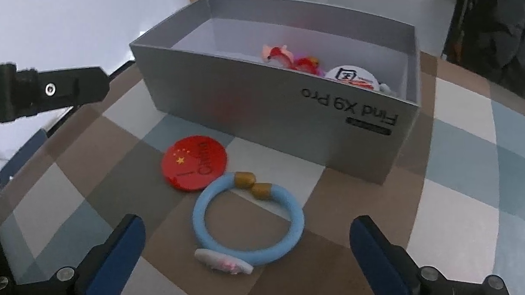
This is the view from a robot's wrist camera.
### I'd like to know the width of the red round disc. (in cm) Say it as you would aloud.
Four centimetres.

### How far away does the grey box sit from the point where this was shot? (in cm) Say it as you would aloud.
Fourteen centimetres.

